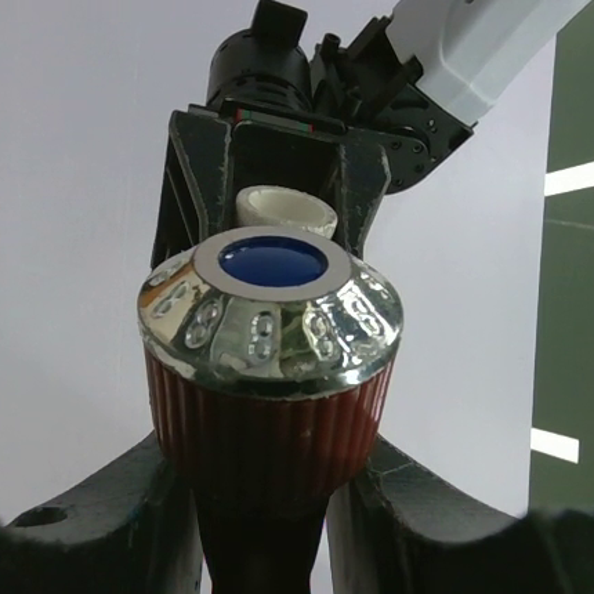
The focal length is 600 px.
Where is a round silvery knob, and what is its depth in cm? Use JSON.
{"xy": [268, 314], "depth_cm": 7.7}
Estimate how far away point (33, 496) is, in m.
0.77
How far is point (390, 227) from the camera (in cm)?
87.1
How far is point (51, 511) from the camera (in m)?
0.07
